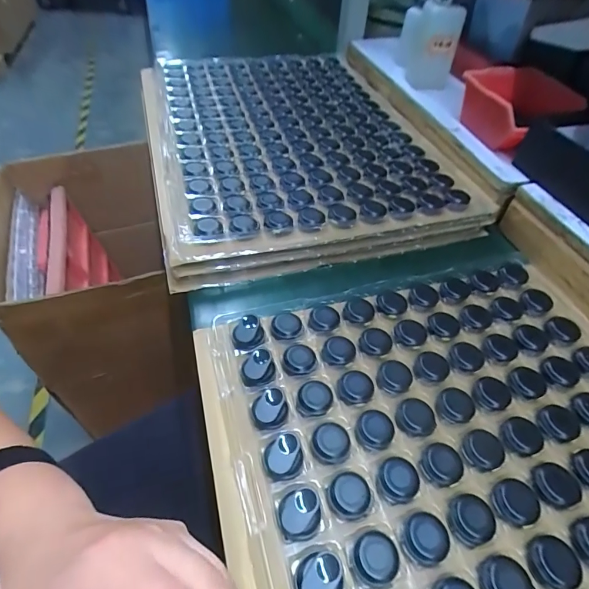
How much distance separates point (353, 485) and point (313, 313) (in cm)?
15.3

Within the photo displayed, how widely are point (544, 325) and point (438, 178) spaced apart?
0.693ft

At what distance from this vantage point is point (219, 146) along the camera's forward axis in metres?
0.491

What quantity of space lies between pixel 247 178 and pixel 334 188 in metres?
0.103

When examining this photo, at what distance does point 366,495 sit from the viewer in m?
0.264

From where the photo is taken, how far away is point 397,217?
0.421 meters

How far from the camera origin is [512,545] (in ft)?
0.813

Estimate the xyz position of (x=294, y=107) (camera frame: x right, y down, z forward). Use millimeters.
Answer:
(0, -280, 575)

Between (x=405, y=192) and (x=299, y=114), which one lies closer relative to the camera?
(x=405, y=192)

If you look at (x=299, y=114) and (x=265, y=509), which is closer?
(x=265, y=509)

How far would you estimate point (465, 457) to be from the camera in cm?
28.5

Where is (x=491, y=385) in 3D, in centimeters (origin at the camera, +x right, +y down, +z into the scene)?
(16.8, 7.7, 32.7)

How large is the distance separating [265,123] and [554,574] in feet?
1.800

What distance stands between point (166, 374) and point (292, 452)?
48.8cm

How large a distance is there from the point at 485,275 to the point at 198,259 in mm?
300

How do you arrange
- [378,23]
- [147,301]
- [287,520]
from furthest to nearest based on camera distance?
1. [378,23]
2. [147,301]
3. [287,520]

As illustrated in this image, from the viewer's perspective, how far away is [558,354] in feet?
1.146

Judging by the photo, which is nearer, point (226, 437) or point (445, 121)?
point (226, 437)

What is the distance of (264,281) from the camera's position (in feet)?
1.359

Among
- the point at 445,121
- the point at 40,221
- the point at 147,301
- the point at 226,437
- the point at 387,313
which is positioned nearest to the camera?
the point at 226,437

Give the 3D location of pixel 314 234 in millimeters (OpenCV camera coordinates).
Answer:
(21, -63, 399)

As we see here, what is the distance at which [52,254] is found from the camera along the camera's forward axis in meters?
0.715

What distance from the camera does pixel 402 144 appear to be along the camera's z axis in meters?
0.523
